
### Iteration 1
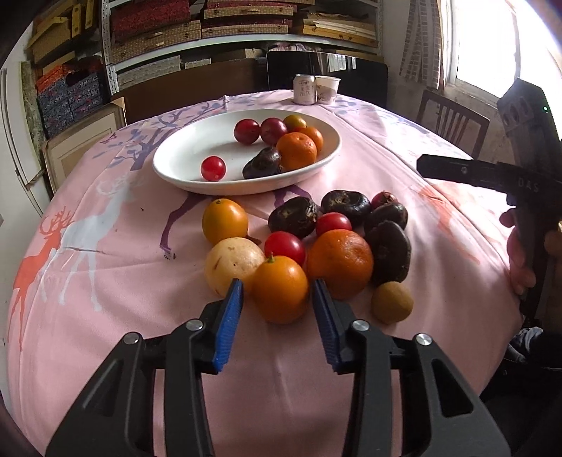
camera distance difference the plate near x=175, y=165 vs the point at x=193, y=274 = 0.104 m
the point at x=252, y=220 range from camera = 0.199 m
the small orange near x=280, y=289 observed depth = 0.112 m

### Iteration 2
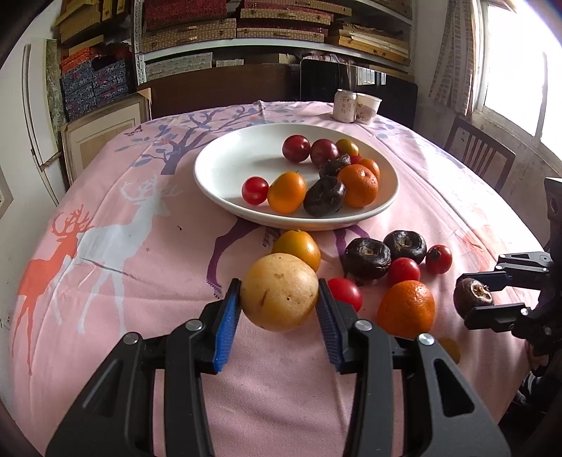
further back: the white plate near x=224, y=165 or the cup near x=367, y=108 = The cup

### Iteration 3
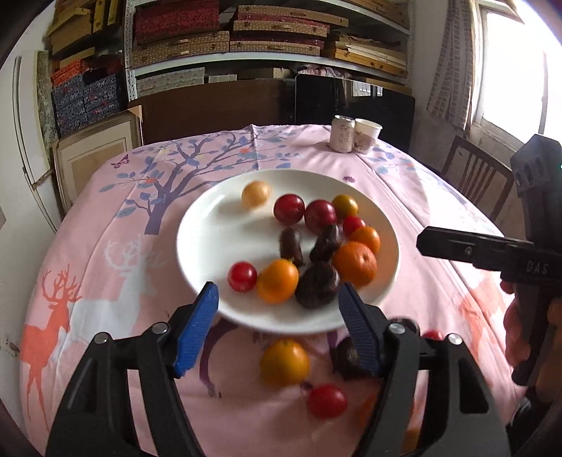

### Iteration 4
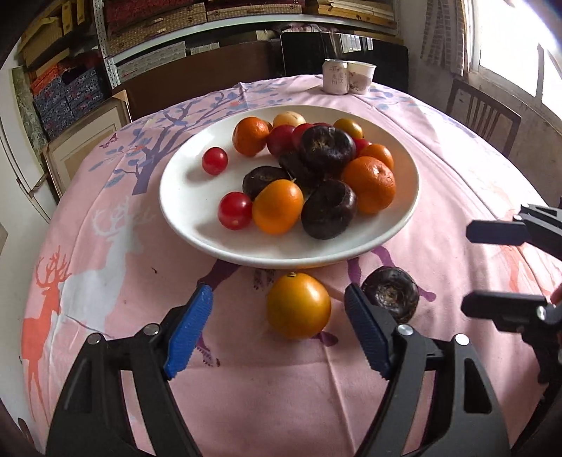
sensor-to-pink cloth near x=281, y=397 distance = 0.099 m
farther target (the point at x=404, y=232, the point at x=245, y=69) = The point at x=245, y=69
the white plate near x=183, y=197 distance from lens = 0.188 m
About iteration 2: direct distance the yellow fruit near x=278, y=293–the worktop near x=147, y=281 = 0.127 m
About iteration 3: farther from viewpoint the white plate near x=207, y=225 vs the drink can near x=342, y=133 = The drink can
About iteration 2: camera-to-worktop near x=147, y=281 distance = 0.157 m
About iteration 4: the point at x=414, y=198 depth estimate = 0.144 m
